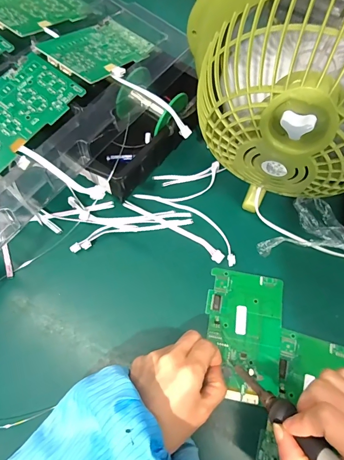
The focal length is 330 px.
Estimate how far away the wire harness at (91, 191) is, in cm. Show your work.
Edges: (18, 150), (104, 196)
True size ~ 9.1 cm
Apparent size = sqrt((104 - 18)**2 + (196 - 150)**2) = 98 px
Distance = focal length * true size / apparent size = 330 * 9.1 / 98 = 30.6 cm
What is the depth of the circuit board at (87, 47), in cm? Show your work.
Edges: (36, 46), (154, 46)
True size ~ 13.9 cm
Apparent size = 154 - 36 = 118 px
Distance = focal length * true size / apparent size = 330 * 13.9 / 118 = 38.9 cm
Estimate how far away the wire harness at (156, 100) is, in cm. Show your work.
Edges: (111, 65), (192, 133)
True size ~ 11.9 cm
Apparent size = sqrt((192 - 111)**2 + (133 - 65)**2) = 106 px
Distance = focal length * true size / apparent size = 330 * 11.9 / 106 = 37.0 cm
